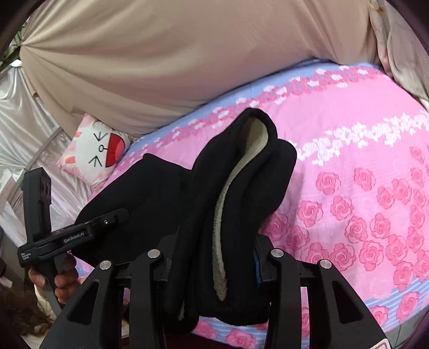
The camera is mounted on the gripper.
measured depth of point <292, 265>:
64 millimeters
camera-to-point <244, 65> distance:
451 millimeters
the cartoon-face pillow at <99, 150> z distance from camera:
696 millimeters
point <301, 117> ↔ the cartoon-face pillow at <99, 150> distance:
880 millimeters
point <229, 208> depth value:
85 millimeters
